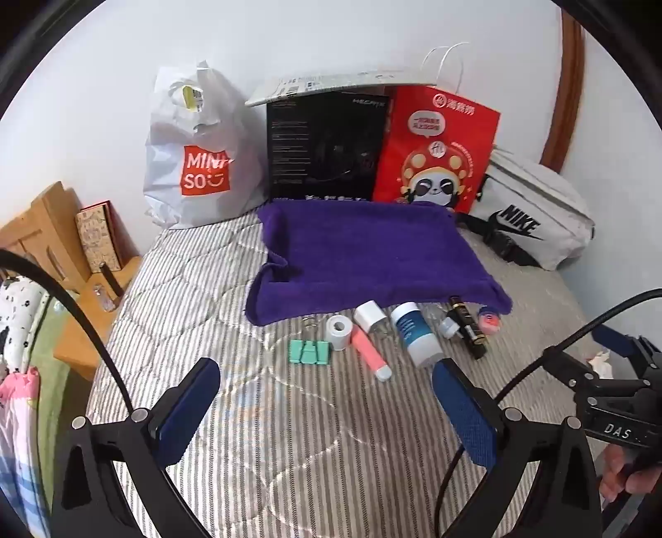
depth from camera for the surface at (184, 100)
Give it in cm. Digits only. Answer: 23.5
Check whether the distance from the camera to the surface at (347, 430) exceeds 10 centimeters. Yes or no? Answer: Yes.
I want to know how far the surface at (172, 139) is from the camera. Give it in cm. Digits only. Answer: 29.9
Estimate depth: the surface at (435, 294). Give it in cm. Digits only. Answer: 32.6
